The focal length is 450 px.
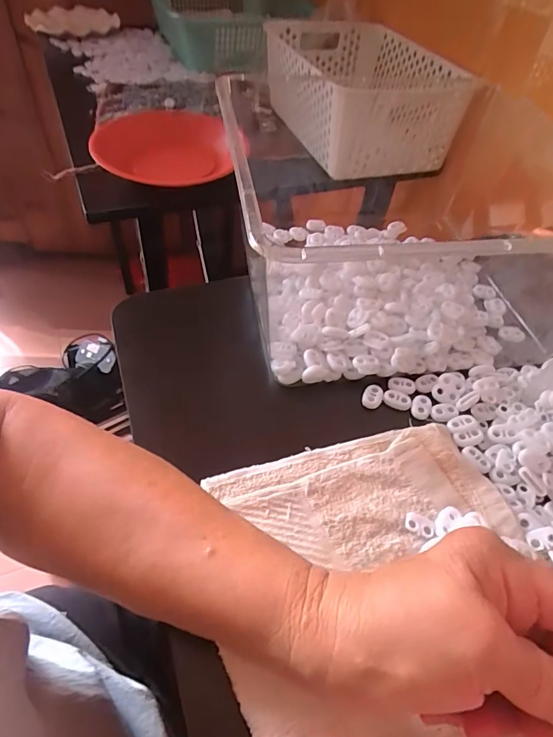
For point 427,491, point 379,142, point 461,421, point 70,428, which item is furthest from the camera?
point 379,142

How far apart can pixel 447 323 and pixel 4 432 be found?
1.137ft

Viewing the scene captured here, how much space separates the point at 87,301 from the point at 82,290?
43mm

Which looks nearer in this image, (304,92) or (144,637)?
(144,637)

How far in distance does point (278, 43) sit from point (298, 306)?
1.895 ft

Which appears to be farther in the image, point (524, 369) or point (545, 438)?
point (524, 369)

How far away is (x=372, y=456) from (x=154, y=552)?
6.46 inches

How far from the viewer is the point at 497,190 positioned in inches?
29.85

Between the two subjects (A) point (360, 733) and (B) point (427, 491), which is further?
(B) point (427, 491)

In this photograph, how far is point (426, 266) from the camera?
0.467m

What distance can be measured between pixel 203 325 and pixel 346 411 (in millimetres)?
152

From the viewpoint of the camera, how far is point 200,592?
7.99 inches

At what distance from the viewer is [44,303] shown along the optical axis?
1609 millimetres

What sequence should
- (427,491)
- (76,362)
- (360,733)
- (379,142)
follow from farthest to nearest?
1. (76,362)
2. (379,142)
3. (427,491)
4. (360,733)

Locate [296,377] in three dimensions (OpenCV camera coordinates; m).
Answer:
(0.016, 0.007, 0.363)

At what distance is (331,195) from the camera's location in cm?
61.9

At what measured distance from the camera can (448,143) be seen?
2.009 ft

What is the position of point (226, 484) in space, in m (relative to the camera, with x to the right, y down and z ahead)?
(-0.033, 0.077, 0.299)

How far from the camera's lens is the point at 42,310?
5.290 ft

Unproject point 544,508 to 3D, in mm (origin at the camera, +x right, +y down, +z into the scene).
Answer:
(182, 95, 305)

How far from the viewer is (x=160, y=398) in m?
0.375

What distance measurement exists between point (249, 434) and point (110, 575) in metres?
0.174

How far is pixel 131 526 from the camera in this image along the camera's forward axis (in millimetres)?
220
